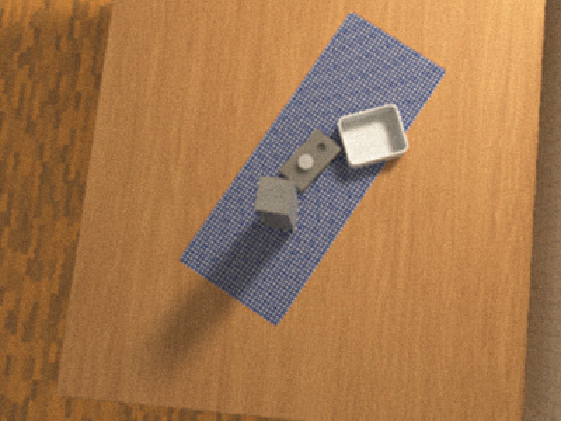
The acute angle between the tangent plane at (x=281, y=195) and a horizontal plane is 0 deg.
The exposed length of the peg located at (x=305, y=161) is 0.9 centimetres.
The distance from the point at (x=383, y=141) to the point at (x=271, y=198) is 33.3 centimetres.
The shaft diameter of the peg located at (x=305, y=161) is 3.0 centimetres.
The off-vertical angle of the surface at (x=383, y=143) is 90 deg.
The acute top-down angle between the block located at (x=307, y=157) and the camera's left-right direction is 47 deg.
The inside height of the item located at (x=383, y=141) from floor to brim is 2.8 centimetres.
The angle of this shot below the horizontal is 79 deg.
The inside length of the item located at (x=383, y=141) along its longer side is 11.8 centimetres.
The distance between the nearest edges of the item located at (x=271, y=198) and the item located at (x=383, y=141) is 13.1 centimetres.
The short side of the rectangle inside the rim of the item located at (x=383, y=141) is 9.7 centimetres.
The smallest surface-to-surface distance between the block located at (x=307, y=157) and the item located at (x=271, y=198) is 2.4 centimetres.
